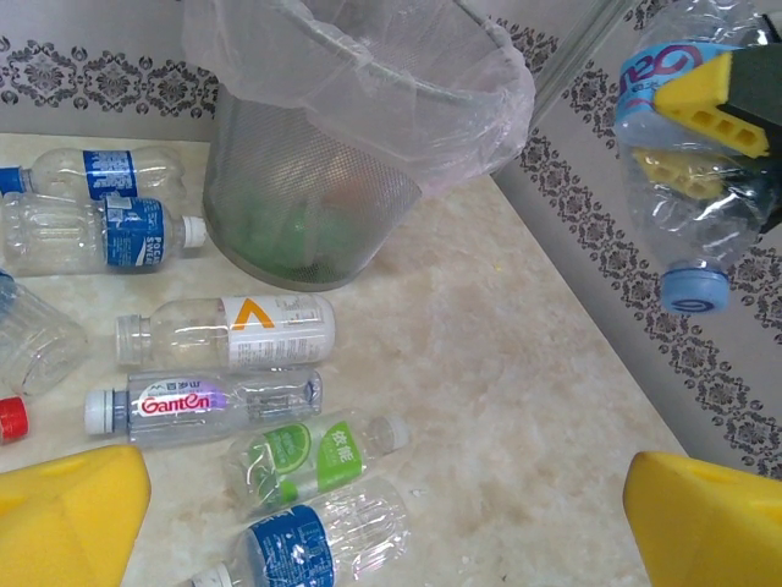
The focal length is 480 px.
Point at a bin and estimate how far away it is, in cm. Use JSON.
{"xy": [293, 208], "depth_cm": 44.0}
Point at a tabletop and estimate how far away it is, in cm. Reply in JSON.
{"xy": [526, 367], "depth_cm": 63.2}
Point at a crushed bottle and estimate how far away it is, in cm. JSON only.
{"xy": [684, 232], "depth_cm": 25.6}
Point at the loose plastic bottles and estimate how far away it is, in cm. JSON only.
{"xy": [202, 404], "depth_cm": 36.9}
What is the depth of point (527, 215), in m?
0.88
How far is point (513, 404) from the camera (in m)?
0.58
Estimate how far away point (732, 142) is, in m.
0.26
